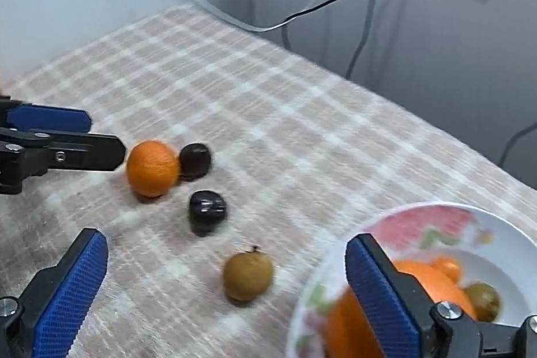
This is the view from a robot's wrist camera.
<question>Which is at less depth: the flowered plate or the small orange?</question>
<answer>The flowered plate.</answer>
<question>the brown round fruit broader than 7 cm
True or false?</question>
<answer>False.</answer>
